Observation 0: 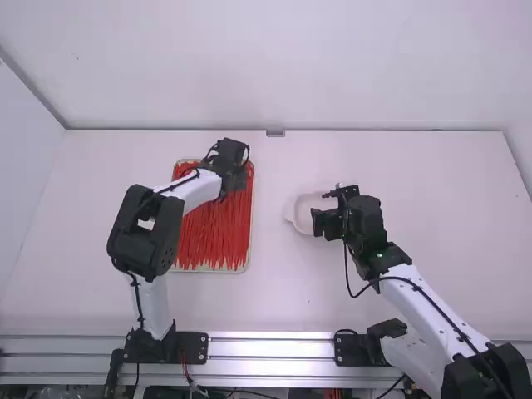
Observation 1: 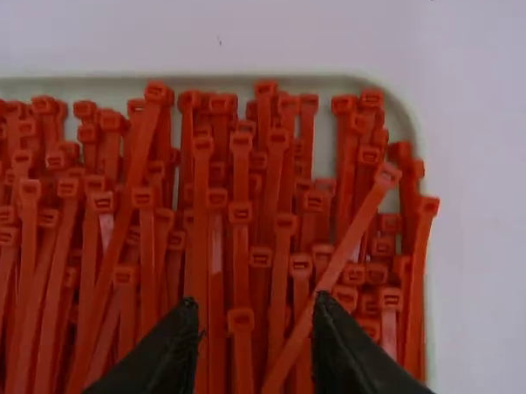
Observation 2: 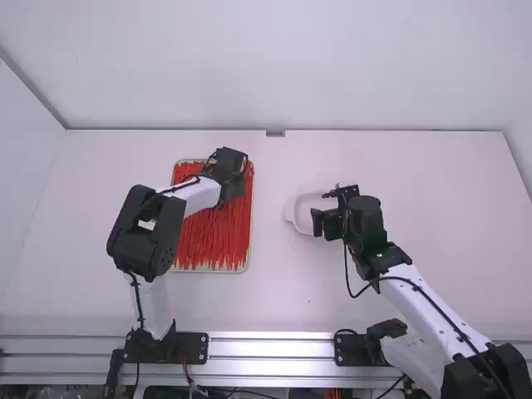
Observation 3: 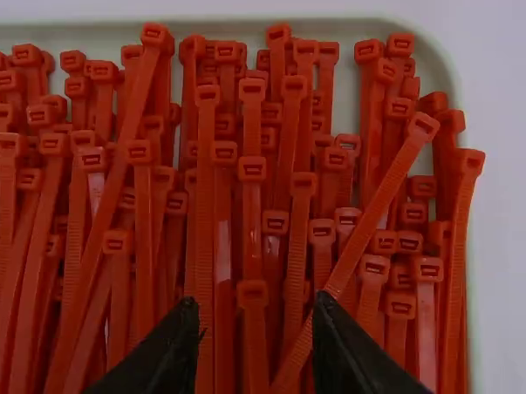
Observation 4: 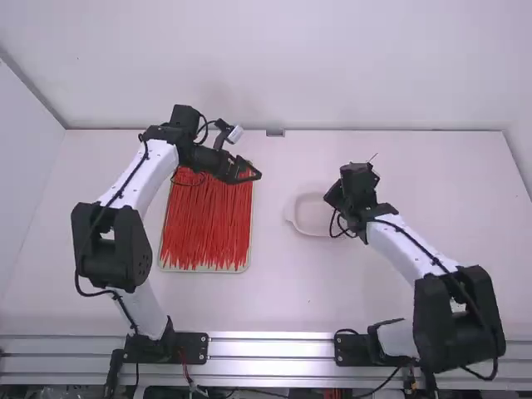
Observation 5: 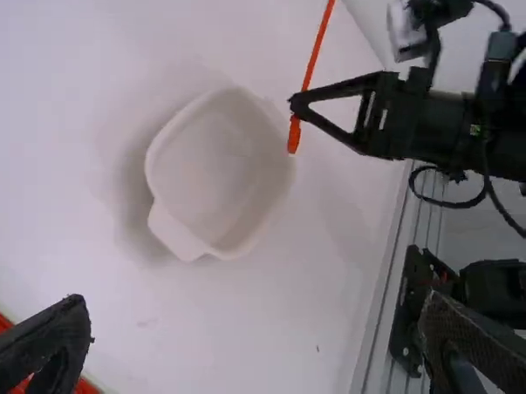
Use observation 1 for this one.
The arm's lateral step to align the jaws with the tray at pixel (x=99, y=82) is 73 millimeters left.
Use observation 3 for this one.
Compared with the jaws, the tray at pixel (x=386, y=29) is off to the right.
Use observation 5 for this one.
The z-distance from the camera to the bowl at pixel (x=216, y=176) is 391 millimeters.
